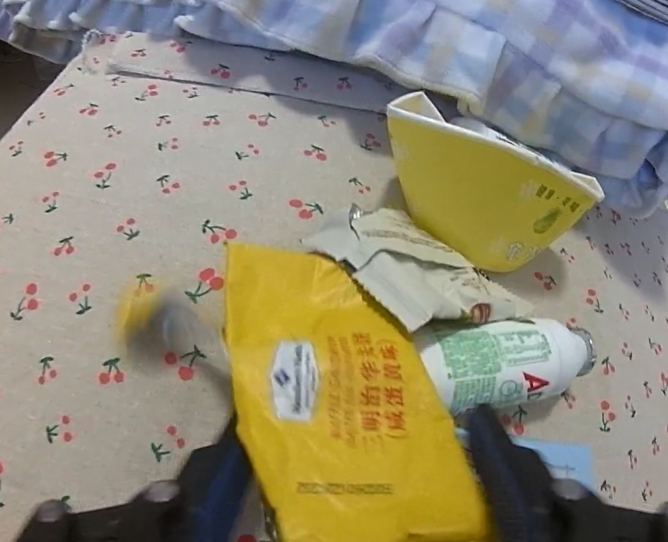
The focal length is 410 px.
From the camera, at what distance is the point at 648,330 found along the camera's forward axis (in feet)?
0.765

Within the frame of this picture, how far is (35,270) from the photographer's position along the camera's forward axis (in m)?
0.150

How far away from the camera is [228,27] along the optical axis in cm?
23.9

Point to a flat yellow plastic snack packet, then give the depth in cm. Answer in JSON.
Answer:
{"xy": [355, 423], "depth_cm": 10.3}

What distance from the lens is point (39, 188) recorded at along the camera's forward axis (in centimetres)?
17.2

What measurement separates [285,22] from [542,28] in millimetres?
160

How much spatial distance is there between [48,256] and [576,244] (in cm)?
32.5

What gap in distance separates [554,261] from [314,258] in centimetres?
17.7

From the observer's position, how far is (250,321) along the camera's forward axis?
12.6 centimetres

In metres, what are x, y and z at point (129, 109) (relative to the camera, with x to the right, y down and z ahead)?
(-0.129, -0.104, 0.218)

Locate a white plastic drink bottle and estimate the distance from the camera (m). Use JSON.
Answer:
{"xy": [496, 364], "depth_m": 0.146}

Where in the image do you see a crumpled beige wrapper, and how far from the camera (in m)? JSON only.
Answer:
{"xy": [414, 272], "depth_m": 0.156}

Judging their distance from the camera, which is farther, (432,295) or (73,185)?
(73,185)

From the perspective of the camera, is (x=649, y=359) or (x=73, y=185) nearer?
(x=73, y=185)

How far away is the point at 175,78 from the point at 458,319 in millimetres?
235

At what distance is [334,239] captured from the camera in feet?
0.543

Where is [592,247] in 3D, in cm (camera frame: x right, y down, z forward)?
(19.4, -2.3, 26.1)

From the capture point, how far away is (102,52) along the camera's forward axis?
0.241 meters

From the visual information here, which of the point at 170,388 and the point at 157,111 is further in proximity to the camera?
the point at 157,111

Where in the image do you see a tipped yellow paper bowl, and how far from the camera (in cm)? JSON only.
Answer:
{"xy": [479, 203], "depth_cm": 18.8}

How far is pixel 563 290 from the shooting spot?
0.227 meters
